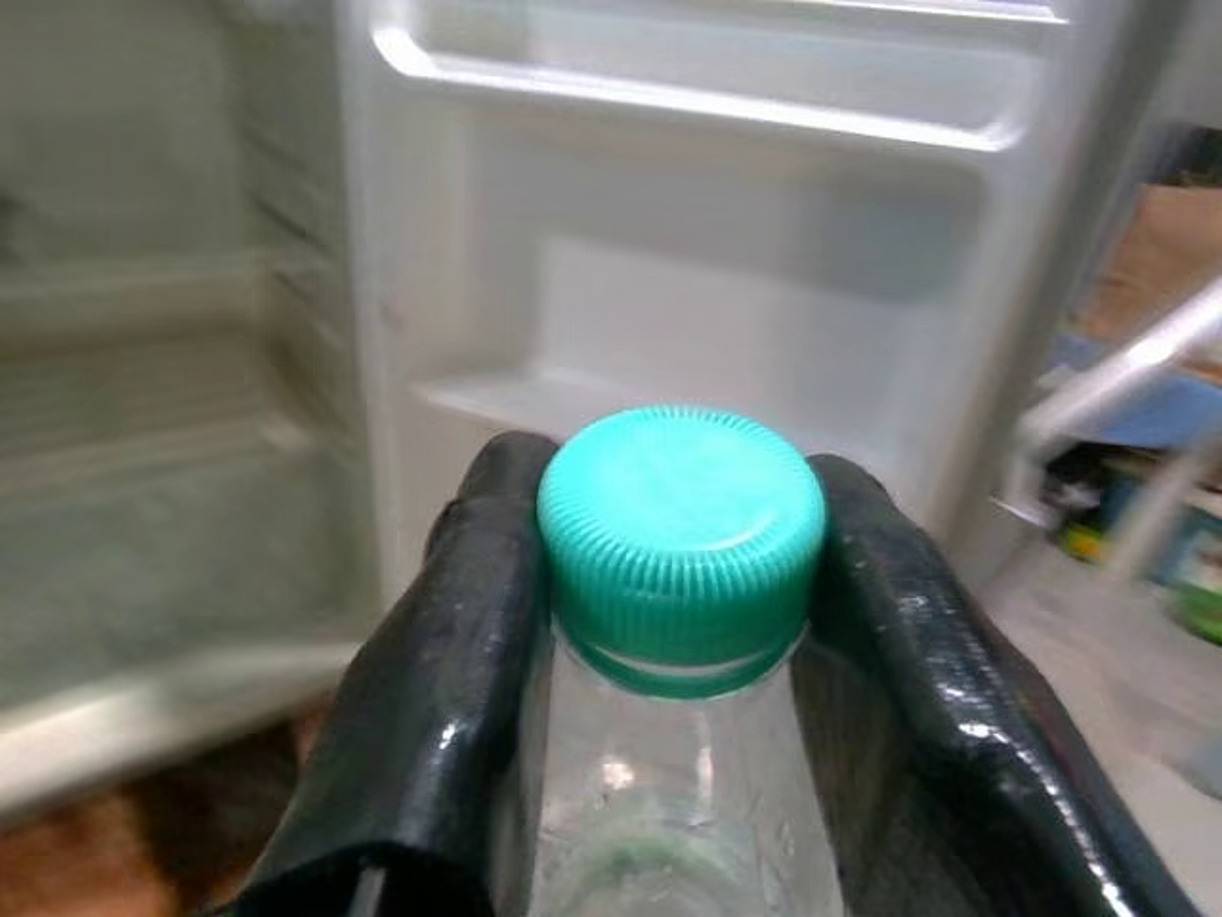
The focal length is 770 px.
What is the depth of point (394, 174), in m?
0.472
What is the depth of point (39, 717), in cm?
70.9
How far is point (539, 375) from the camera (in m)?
0.545
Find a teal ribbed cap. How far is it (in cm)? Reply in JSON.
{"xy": [680, 514], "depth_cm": 7.7}
